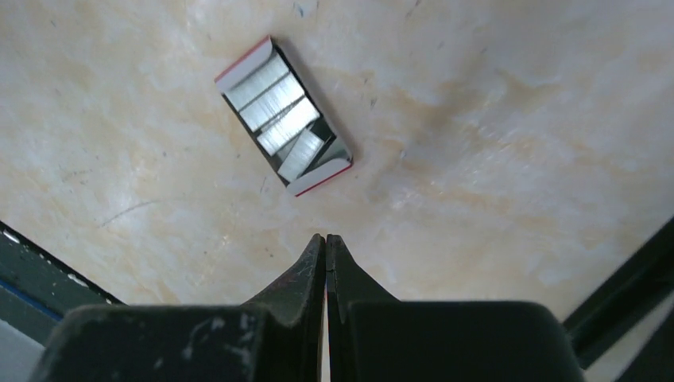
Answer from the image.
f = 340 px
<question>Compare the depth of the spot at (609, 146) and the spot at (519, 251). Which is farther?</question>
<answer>The spot at (519, 251)</answer>
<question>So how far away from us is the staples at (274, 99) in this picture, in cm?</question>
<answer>16.9 centimetres</answer>
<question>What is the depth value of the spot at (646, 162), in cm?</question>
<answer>15.1 centimetres</answer>
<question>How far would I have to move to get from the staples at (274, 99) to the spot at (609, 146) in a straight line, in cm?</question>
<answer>15.5 centimetres</answer>
